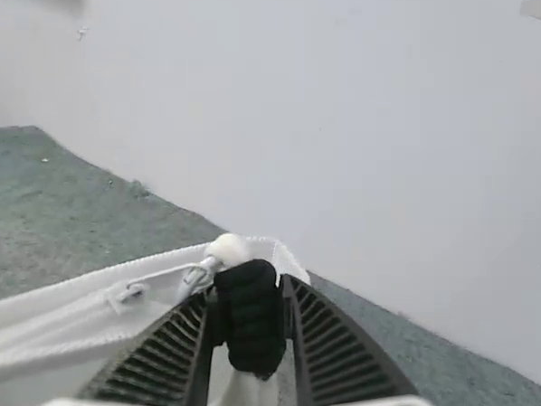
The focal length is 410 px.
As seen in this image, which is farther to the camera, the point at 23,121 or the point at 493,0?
the point at 23,121

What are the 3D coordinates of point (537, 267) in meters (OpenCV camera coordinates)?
(0.298, 0.072, 0.448)

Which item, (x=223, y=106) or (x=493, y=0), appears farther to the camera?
(x=223, y=106)

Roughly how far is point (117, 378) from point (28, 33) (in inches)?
27.90

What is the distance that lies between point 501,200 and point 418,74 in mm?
163

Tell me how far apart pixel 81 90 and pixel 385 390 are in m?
0.666

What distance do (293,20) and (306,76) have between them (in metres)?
0.062

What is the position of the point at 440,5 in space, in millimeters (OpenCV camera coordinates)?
(167, -194, 399)

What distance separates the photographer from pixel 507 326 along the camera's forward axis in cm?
48.6

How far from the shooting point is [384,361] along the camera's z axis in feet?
0.294

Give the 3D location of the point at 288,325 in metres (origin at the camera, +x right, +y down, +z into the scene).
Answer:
(0.005, 0.036, 0.120)

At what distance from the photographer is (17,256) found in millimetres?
472

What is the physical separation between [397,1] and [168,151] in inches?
14.32

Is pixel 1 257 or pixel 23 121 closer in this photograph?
pixel 1 257

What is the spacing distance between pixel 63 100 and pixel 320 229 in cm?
45.3

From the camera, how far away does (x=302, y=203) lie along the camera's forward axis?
1.782 ft

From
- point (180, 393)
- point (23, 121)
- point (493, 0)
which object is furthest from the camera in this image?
point (23, 121)

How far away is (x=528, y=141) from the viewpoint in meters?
0.408

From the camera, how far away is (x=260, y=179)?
55.8cm

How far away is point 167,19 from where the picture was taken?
0.523 metres

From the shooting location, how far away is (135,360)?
0.303 feet

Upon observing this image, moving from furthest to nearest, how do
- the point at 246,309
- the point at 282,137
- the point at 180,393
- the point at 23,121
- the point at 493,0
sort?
the point at 23,121, the point at 282,137, the point at 493,0, the point at 246,309, the point at 180,393

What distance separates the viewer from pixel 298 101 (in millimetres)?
495
